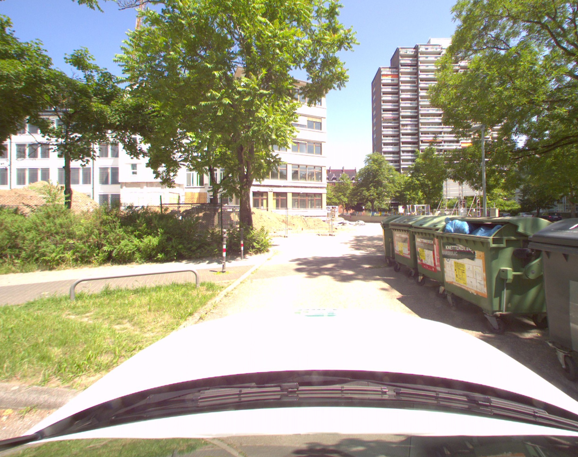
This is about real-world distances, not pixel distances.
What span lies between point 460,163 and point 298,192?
92.2 feet

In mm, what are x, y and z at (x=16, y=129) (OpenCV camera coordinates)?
(-9505, -3465, 10005)

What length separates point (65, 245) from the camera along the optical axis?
8458 mm

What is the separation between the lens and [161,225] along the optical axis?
9.11m

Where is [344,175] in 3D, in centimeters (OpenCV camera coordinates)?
(1274, -1206, 5906)

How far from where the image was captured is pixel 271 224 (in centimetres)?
2417

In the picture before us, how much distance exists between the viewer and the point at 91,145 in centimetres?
912

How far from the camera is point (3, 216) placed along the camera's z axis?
7.81 metres

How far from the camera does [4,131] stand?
31.3 ft

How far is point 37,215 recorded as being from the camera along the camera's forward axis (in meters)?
8.28

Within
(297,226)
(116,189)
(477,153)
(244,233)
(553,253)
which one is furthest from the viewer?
(116,189)

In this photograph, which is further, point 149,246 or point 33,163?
point 33,163

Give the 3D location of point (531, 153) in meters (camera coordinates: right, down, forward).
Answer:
(13.08, -3.93, 12.96)

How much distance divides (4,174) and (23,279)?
2242 inches

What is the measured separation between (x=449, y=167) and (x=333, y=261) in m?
9.22

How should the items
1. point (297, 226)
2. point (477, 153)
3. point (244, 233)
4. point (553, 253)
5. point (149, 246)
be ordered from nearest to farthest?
point (553, 253)
point (149, 246)
point (244, 233)
point (477, 153)
point (297, 226)

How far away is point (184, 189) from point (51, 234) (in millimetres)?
36232

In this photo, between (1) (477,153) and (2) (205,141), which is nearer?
(2) (205,141)

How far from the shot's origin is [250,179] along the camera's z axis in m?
11.0

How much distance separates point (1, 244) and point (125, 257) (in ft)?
9.94

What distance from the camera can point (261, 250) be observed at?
10.2m

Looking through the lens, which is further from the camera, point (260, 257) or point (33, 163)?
point (33, 163)

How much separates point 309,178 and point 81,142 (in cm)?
3880
